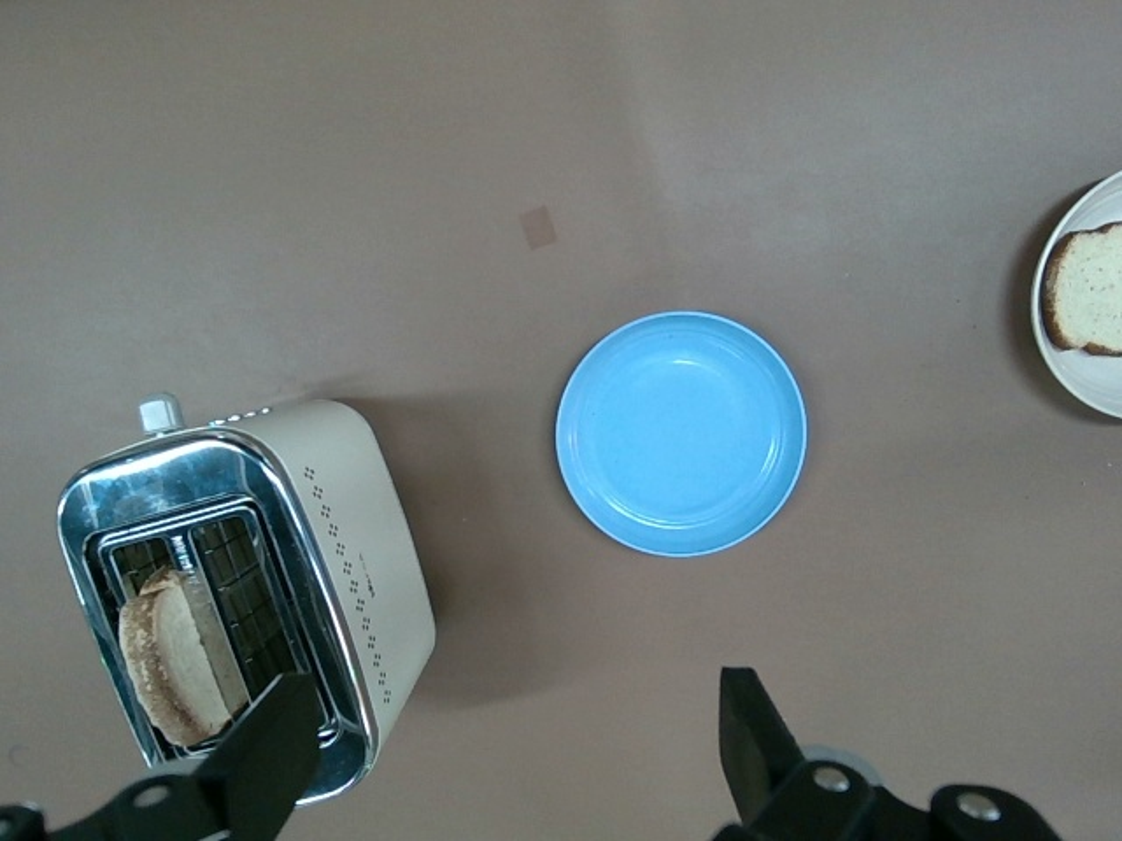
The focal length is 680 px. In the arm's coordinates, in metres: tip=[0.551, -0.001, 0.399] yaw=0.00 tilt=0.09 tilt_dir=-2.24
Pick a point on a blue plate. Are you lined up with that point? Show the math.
Blue plate: at (684, 416)
Spot straight below the gripper: (581, 426)
Offset right in the image ≈ 0.083 m
Offset up in the image ≈ 0.007 m
Image right, in the arm's axes = (cos(yaw), sin(yaw)) = (cos(0.00), sin(0.00)) = (1.000, 0.000)
Image up, in the arm's axes = (-sin(yaw), cos(yaw)) = (0.000, 1.000)
Move = offset right × image right + offset up × image up = 0.083 × (1.000, 0.000) + 0.007 × (0.000, 1.000) = (0.083, 0.007) m
Target = tip + move = (0.551, -0.001) + (0.083, 0.007) = (0.634, 0.006) m
Distance to move = √(0.083² + 0.007²) = 0.083 m
Lined up (within 0.02 m)? 0.083 ≥ 0.02, so no
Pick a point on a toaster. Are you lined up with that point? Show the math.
Toaster: at (270, 503)
Spot straight below the gripper: (581, 426)
Offset right in the image ≈ -0.179 m
Offset up in the image ≈ -0.018 m
Image right, in the arm's axes = (cos(yaw), sin(yaw)) = (cos(0.00), sin(0.00)) = (1.000, 0.000)
Image up, in the arm's axes = (-sin(yaw), cos(yaw)) = (0.000, 1.000)
Move = offset right × image right + offset up × image up = -0.179 × (1.000, 0.000) + (-0.018) × (0.000, 1.000) = (-0.179, -0.018) m
Target = tip + move = (0.551, -0.001) + (-0.179, -0.018) = (0.372, -0.019) m
Distance to move = √((-0.179)² + (-0.018)²) = 0.180 m
Lined up (within 0.02 m)? 0.180 ≥ 0.02, so no
